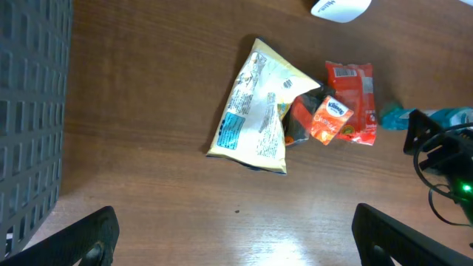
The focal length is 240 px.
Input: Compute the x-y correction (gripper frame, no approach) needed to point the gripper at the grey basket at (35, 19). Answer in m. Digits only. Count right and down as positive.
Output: (-0.188, -0.070)
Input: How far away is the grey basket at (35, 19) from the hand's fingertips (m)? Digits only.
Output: 0.265
